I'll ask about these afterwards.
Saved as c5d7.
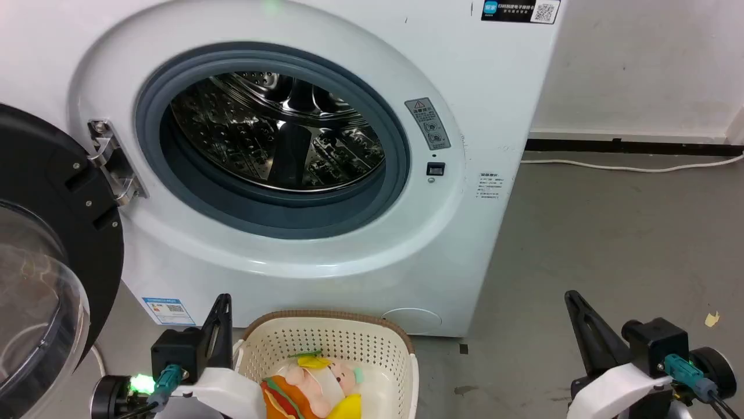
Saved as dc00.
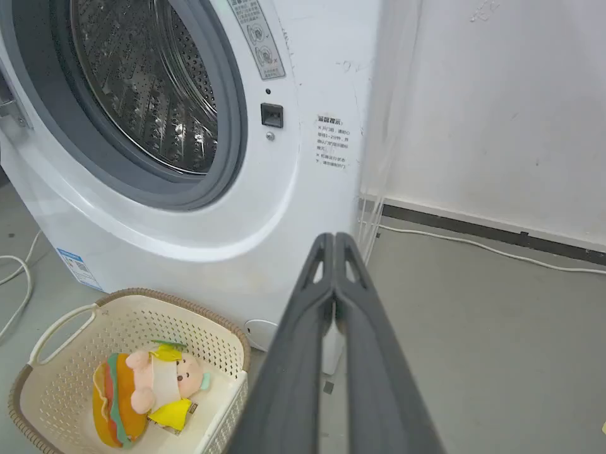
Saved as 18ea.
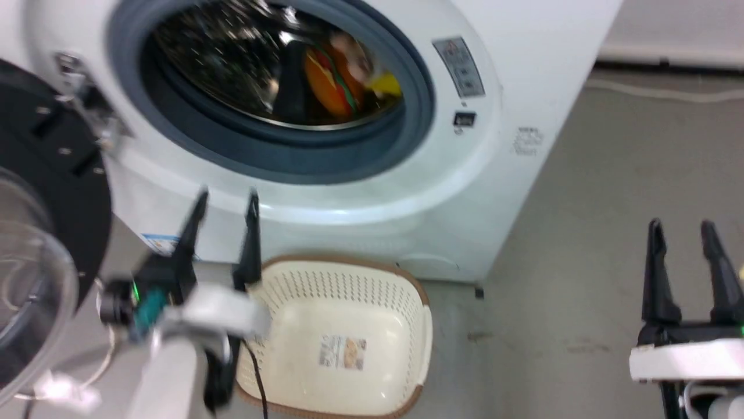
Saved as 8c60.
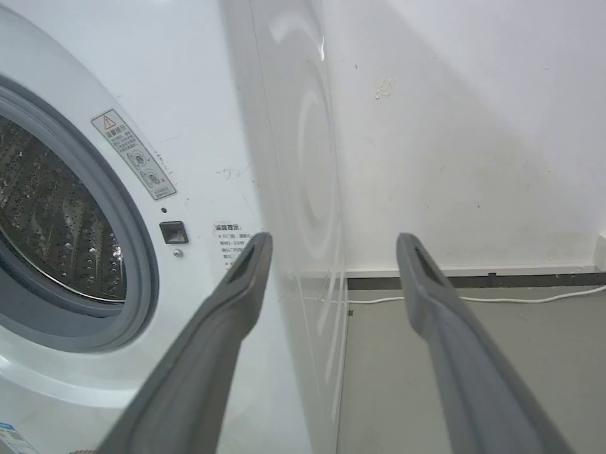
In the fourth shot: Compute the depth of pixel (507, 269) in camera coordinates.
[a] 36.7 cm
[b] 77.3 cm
[b]
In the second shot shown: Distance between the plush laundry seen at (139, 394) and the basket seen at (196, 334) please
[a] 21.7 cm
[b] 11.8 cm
[b]
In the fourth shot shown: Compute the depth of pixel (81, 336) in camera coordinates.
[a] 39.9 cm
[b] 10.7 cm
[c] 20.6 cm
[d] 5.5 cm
[a]
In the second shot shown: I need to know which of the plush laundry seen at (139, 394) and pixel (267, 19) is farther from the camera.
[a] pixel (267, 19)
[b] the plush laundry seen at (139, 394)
[b]
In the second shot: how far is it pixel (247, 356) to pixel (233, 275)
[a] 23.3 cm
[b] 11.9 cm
[b]
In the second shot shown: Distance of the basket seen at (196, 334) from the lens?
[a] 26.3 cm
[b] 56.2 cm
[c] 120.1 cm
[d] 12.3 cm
[b]
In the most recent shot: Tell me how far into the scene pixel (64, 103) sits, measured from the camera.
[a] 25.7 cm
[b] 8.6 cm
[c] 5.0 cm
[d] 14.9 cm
[a]
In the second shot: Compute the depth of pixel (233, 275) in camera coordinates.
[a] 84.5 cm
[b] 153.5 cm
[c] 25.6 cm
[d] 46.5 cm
[d]
